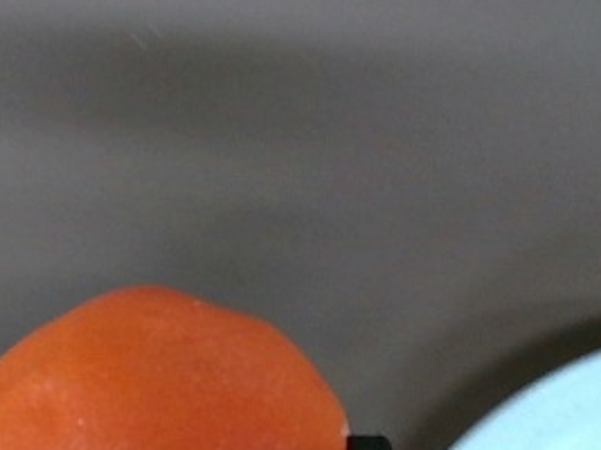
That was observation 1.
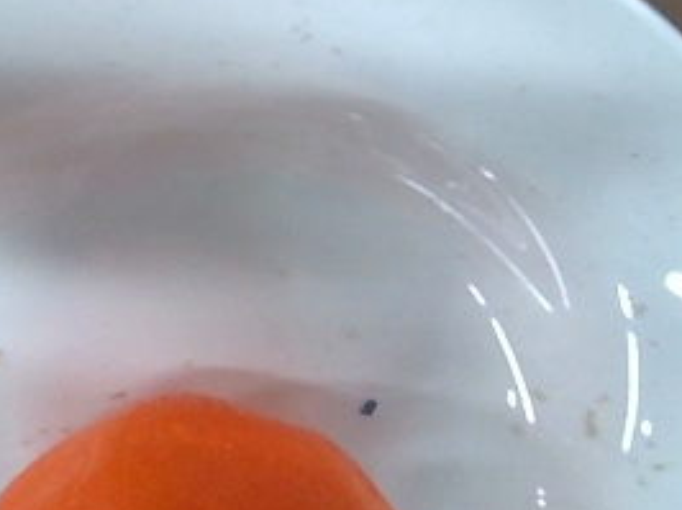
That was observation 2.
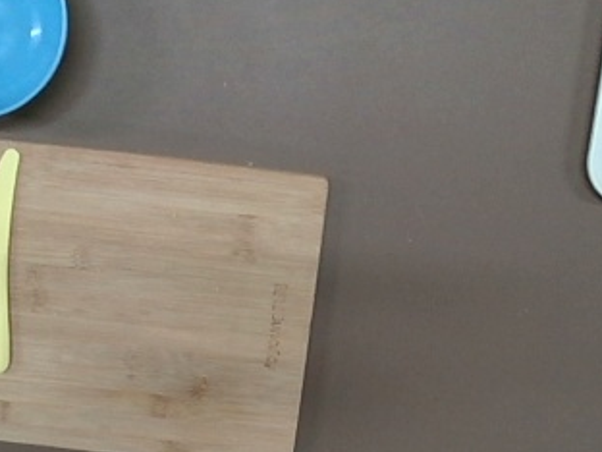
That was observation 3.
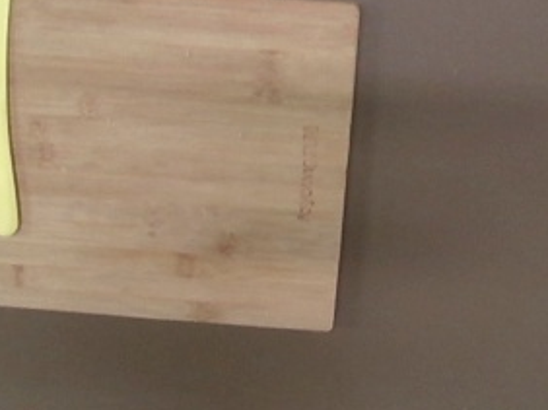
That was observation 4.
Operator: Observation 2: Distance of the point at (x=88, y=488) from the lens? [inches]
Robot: 5.5 inches.
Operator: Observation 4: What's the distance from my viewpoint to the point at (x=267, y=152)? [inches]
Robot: 20.5 inches.
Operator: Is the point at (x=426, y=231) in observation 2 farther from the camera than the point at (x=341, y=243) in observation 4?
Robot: No.
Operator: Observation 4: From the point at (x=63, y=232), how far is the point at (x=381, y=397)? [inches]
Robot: 10.7 inches.
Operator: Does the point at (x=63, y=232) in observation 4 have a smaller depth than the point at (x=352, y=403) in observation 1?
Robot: No.
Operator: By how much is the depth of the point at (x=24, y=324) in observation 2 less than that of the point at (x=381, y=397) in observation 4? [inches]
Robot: 16.7 inches.
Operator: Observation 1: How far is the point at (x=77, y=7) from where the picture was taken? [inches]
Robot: 10.4 inches.
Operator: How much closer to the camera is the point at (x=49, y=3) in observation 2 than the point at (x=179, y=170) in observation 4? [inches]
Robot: 15.6 inches.
